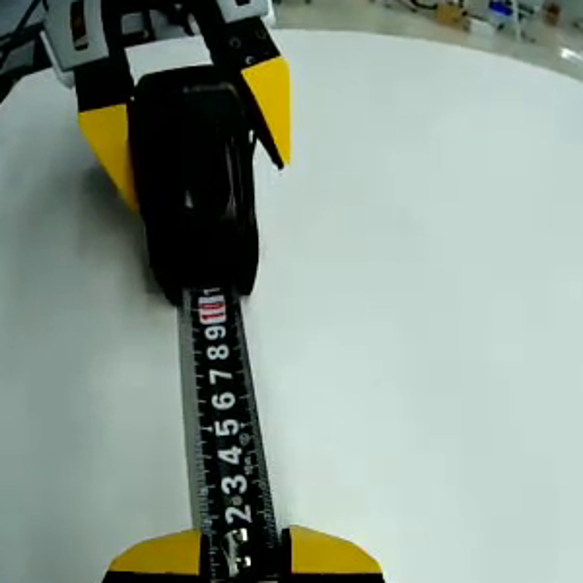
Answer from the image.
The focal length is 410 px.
Can you tell whether the tape measure @ (218,407) is broader than 4 cm? -> No.
What's the distance from my viewpoint to the tape measure @ (218,407) (centimeters)? Just the number. -> 13.6
